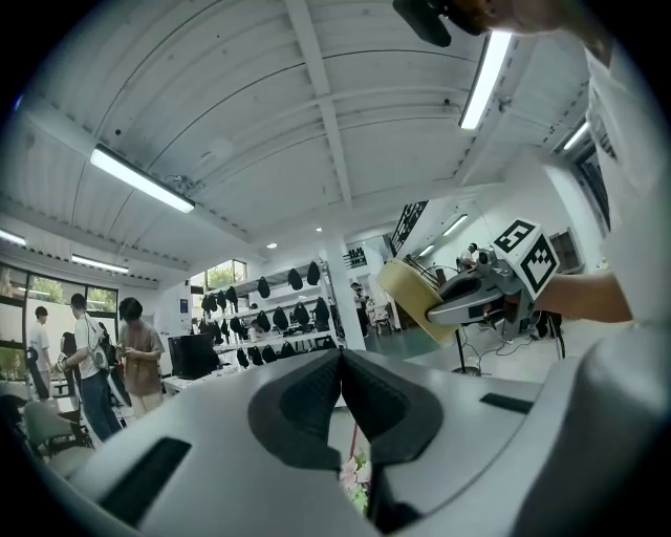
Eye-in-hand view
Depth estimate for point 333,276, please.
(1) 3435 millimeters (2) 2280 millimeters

2

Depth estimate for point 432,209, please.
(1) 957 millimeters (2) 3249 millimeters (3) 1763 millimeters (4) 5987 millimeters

2

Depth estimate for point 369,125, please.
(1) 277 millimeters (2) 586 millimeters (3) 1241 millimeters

3

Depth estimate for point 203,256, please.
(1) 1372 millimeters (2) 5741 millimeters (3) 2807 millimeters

3

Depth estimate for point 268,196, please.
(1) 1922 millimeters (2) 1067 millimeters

1

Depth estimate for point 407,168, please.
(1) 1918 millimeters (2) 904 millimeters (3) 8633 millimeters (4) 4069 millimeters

1

